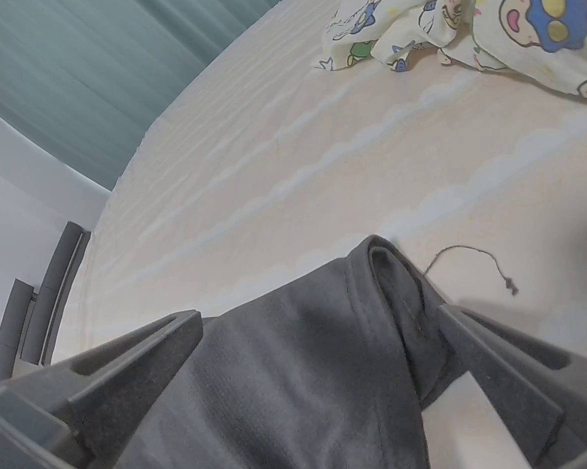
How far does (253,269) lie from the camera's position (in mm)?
199

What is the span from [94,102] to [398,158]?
6.922 feet

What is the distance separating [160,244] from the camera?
1.162 feet

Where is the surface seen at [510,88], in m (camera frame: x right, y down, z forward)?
(0.130, -0.081, 0.107)

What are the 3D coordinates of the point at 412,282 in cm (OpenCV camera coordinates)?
(5.3, 2.3, 11.2)

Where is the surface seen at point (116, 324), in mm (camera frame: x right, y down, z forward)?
(-275, 149, 362)

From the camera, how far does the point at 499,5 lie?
0.234 ft

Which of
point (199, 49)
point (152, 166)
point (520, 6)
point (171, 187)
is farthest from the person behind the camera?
point (199, 49)

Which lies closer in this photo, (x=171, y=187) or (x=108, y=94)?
(x=171, y=187)

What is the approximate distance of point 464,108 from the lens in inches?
4.97

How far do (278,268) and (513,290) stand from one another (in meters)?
0.138

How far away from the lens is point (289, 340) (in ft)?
0.423

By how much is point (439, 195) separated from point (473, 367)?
0.086 metres

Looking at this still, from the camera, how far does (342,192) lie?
16.9 cm

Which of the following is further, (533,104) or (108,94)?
(108,94)

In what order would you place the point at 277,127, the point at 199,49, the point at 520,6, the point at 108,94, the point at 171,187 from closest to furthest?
the point at 520,6 → the point at 277,127 → the point at 171,187 → the point at 199,49 → the point at 108,94

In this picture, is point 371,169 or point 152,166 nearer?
point 371,169

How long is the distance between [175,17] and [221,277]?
60.00 inches

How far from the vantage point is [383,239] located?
0.433ft

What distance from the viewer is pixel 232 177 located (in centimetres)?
28.6

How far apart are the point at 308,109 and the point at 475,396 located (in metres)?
0.256

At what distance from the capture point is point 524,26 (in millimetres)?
66

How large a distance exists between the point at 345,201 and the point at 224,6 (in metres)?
1.459
